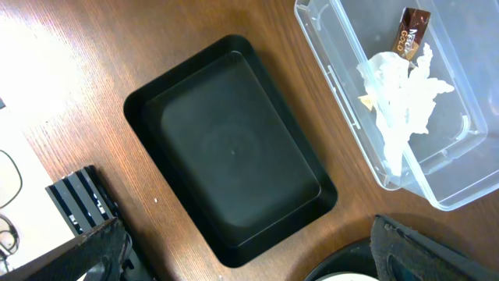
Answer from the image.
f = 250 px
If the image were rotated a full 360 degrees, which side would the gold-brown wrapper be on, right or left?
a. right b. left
a. right

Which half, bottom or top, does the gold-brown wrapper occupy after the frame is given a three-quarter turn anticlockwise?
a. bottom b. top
a. bottom

